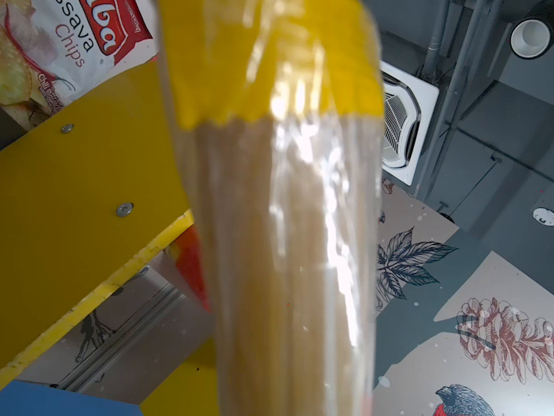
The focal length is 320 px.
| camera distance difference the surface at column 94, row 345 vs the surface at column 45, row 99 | 42.5 cm |
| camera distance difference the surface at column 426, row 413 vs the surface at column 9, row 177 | 34.0 cm |
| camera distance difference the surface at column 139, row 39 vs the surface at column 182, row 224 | 25.0 cm |
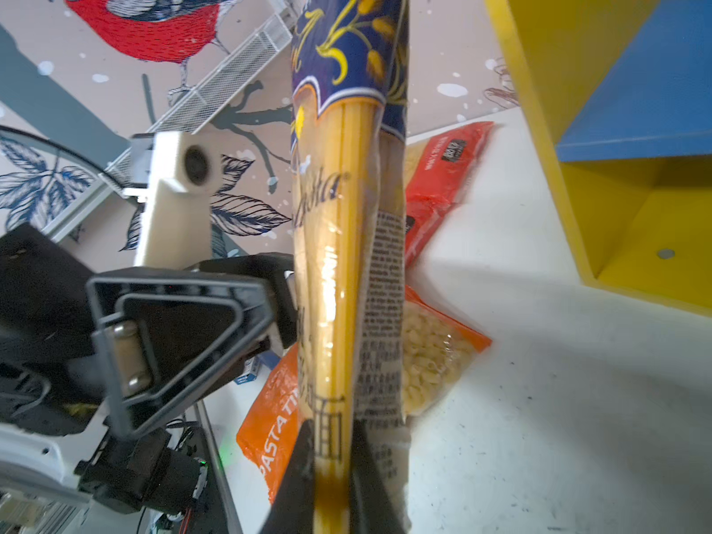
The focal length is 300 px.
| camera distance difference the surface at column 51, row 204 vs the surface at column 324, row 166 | 42.3 cm |
